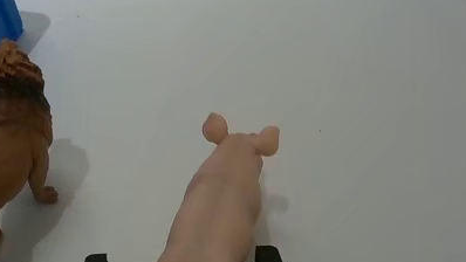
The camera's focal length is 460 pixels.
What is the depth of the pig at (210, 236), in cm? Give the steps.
Real size: about 3.0 cm
Endpoints: (171, 227), (252, 247)
Apparent size = sqrt((252 - 171)^2 + (247 - 227)^2) = 83 px
Depth = focal length * real size / apparent size = 460 * 3.0 / 83 = 16.6 cm
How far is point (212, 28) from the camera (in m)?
0.305
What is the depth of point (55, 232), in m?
0.214
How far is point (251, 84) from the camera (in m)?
0.268
